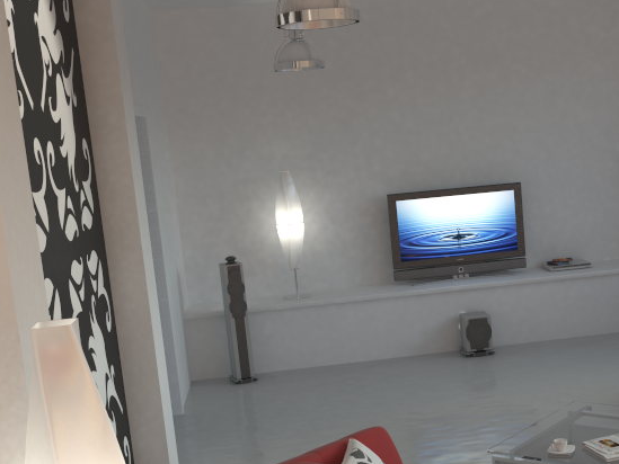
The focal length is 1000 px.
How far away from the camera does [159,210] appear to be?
8.60 meters

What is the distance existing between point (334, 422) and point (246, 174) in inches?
127

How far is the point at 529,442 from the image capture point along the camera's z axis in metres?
5.84

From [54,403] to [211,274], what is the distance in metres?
7.45

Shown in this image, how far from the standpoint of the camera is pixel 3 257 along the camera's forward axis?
9.83 feet

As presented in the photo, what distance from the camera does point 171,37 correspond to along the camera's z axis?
9937 millimetres

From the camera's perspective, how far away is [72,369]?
2748 mm

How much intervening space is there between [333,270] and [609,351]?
289cm

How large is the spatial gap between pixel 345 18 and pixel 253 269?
5.96m

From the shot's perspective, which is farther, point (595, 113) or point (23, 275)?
point (595, 113)

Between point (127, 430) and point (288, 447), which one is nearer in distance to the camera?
point (127, 430)

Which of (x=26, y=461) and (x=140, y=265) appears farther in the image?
(x=140, y=265)

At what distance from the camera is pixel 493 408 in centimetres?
763

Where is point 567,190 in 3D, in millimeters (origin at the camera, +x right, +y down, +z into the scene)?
(2677, -433, 10216)

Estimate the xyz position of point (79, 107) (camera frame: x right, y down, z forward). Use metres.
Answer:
(-1.21, -0.66, 5.51)

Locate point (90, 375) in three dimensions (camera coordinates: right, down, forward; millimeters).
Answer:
(-589, 391, 2768)

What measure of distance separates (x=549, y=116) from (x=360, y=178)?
2.05 m

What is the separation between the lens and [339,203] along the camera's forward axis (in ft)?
33.3

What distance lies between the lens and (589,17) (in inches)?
396

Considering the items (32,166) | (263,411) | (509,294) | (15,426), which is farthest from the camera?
(509,294)

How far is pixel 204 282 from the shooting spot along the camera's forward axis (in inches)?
400

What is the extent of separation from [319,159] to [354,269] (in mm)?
1171

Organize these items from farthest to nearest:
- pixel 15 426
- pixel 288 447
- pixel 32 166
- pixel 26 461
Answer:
1. pixel 288 447
2. pixel 32 166
3. pixel 15 426
4. pixel 26 461
